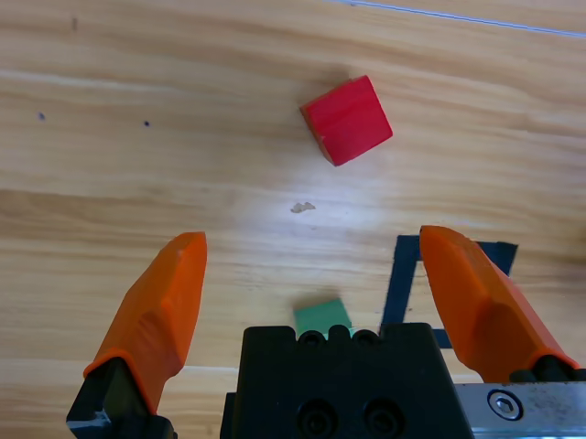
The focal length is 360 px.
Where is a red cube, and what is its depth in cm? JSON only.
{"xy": [348, 120], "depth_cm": 21.1}
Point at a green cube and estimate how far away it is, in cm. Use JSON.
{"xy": [322, 316], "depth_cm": 28.1}
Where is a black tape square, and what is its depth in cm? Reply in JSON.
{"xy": [403, 279], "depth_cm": 29.2}
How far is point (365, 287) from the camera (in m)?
0.291
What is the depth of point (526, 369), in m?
0.081
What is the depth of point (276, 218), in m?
0.268
